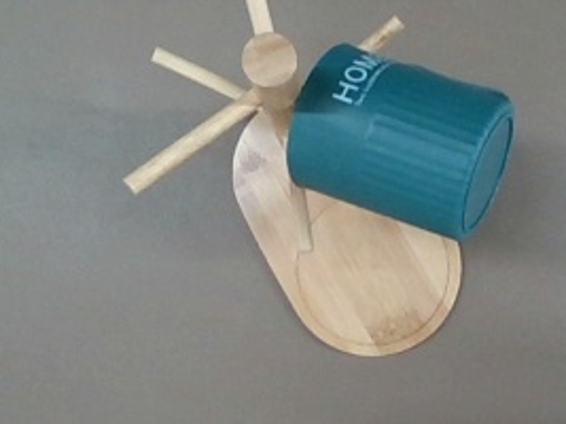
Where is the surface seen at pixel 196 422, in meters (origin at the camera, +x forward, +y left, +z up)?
(0.651, 0.067, -0.167)

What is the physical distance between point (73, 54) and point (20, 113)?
6.2 centimetres

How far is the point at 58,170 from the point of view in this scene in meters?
0.664

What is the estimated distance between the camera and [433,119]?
0.393 m

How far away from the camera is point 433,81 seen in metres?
0.411

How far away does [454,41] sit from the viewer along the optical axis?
0.653 meters

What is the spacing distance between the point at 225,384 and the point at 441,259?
0.645 feet

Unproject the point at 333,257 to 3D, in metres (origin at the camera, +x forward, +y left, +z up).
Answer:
(0.641, -0.041, -0.036)

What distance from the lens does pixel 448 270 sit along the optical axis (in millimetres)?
636

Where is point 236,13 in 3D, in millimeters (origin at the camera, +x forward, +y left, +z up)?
(662, 35, 155)

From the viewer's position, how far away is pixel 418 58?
653 mm

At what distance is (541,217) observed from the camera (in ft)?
2.110

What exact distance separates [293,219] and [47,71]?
0.736ft

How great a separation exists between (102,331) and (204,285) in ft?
0.286

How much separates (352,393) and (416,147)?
12.10 inches

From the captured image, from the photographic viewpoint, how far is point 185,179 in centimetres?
65.9

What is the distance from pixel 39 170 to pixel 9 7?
0.129m

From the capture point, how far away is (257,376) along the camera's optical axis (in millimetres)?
649
